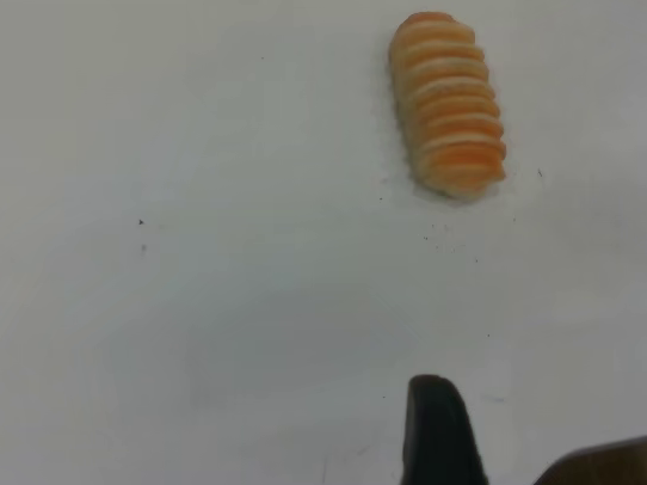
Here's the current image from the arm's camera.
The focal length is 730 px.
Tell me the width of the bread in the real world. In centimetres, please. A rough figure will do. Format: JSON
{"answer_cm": 6}
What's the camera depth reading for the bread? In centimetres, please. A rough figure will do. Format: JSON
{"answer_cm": 47}
